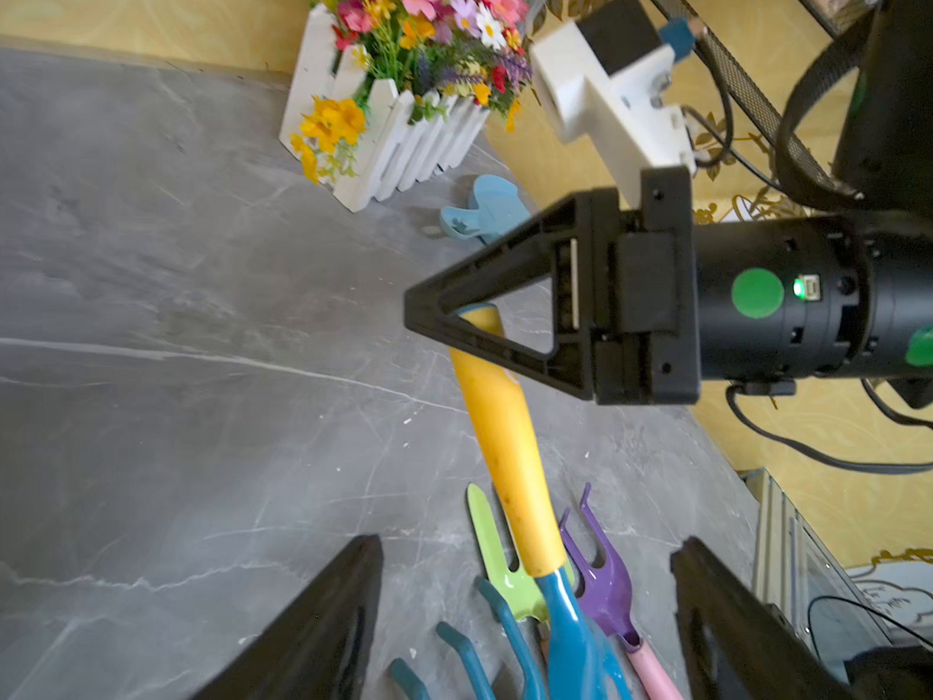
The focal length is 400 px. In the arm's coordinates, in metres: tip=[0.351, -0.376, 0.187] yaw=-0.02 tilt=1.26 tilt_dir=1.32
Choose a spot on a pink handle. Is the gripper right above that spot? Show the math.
Pink handle: pixel (641, 656)
Spot straight below the gripper: (313, 636)
Offset right in the picture ≈ 0.235 m
Offset up in the picture ≈ 0.002 m
Picture right, in the arm's axes = (cos(yaw), sin(yaw)) = (cos(-0.02), sin(-0.02)) = (1.000, -0.020)
Picture up, in the arm's axes = (-sin(yaw), cos(yaw)) = (0.020, 1.000)
Move = offset right × picture right + offset up × picture up = 0.235 × (1.000, -0.020) + 0.002 × (0.020, 1.000) = (0.235, -0.003) m
Target = tip + move = (0.351, -0.376) + (0.235, -0.003) = (0.586, -0.379) m
Length of the move = √(0.235² + (-0.003)²) = 0.235 m
Lined up (within 0.02 m)? 0.235 ≥ 0.02, so no
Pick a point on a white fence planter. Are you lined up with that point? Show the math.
White fence planter: pixel (400, 155)
Spot straight below the gripper: (313, 636)
Offset right in the picture ≈ -0.050 m (as if seen from straight overhead; perspective puts the point's pixel right of the landing spot)
Offset up in the picture ≈ 0.330 m
Picture right, in the arm's axes = (cos(yaw), sin(yaw)) = (cos(-0.02), sin(-0.02)) = (1.000, -0.020)
Picture up, in the arm's axes = (-sin(yaw), cos(yaw)) = (0.020, 1.000)
Move = offset right × picture right + offset up × picture up = -0.050 × (1.000, -0.020) + 0.330 × (0.020, 1.000) = (-0.043, 0.331) m
Target = tip + move = (0.351, -0.376) + (-0.043, 0.331) = (0.308, -0.045) m
Length of the move = √((-0.043)² + 0.331²) = 0.334 m
Lined up (within 0.02 m)? 0.334 ≥ 0.02, so no
